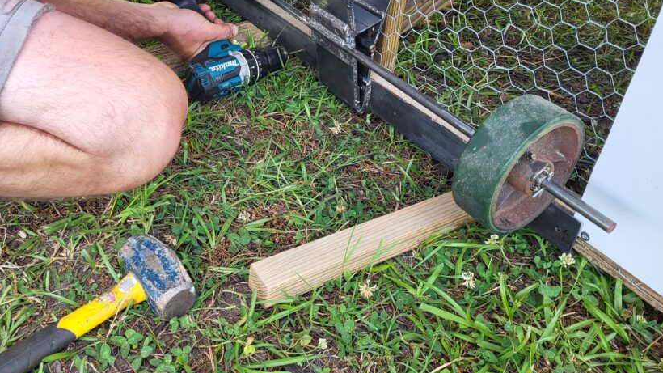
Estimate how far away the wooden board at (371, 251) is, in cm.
77.3
